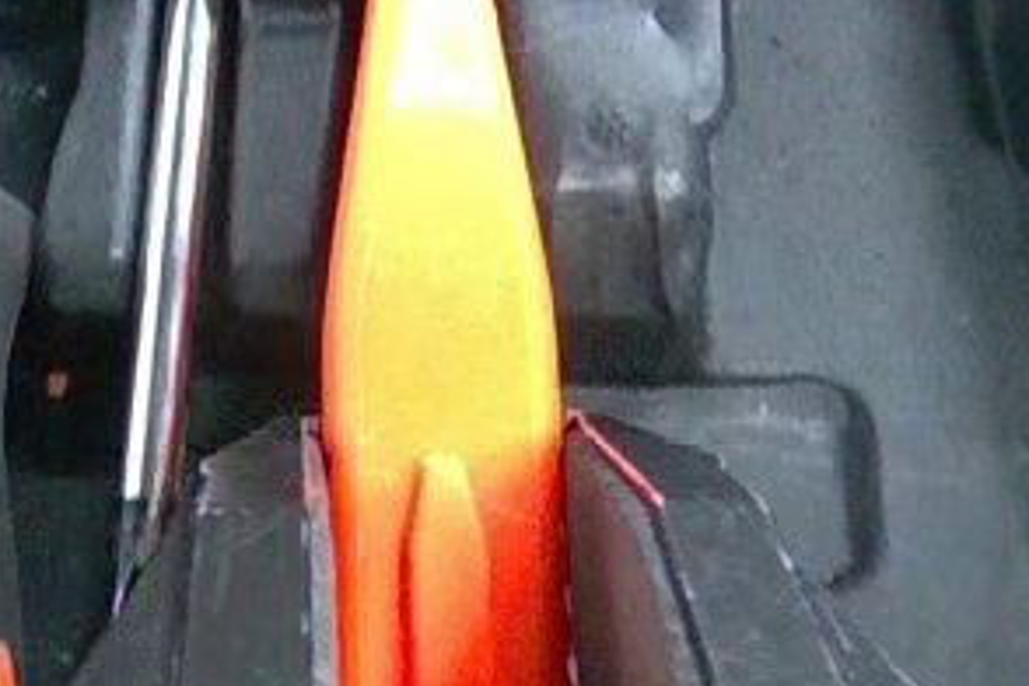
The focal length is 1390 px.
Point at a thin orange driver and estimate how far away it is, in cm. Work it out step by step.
Pixel: (442, 250)
Endpoints: (319, 424), (561, 418)
Apparent span = sqrt((561 - 319)^2 + (424 - 418)^2) = 242 px
Real span ≈ 1.6 cm
Depth = focal length * real span / apparent span = 1390 * 1.6 / 242 = 9.2 cm
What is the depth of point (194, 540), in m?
0.082
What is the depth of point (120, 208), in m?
0.108
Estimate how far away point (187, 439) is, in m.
0.112
